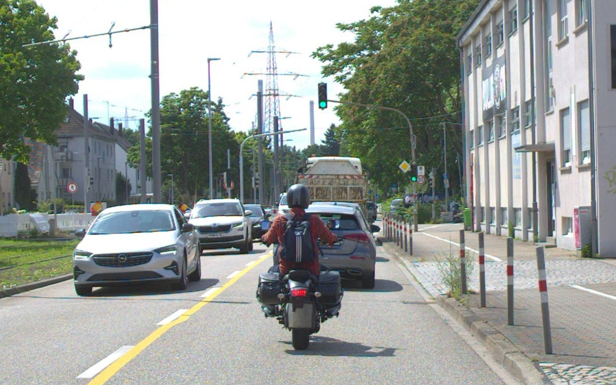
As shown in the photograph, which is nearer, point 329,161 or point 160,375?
point 160,375

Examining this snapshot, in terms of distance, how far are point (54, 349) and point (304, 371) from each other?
3.22m

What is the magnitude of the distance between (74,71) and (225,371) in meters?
64.1

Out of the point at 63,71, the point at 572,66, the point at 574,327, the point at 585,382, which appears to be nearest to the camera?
the point at 585,382

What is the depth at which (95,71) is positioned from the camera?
7822 centimetres

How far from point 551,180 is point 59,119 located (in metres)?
37.1

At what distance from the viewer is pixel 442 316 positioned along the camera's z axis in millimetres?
21801

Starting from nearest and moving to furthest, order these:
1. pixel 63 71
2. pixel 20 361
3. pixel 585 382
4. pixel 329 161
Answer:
1. pixel 585 382
2. pixel 20 361
3. pixel 329 161
4. pixel 63 71

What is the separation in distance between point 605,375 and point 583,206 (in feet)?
95.3

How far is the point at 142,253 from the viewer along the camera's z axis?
27.9 metres

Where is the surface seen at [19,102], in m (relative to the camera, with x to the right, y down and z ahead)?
(-13.02, -4.02, 76.30)

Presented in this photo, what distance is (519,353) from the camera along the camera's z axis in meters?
15.4

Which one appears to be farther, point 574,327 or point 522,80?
point 522,80

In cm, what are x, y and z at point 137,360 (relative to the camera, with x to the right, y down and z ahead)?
(-153, 149, 1511)

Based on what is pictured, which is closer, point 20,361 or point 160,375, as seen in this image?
point 160,375

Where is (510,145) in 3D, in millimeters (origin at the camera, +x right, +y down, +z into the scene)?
(7210, -1665, 59900)

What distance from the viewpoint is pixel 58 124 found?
261 feet

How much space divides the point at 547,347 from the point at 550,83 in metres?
32.1

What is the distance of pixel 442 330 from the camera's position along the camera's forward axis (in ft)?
63.3

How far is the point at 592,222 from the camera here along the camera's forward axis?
3807cm

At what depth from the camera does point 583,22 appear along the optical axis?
42610 millimetres

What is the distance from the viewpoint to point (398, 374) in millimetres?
14252

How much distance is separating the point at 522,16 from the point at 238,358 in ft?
137
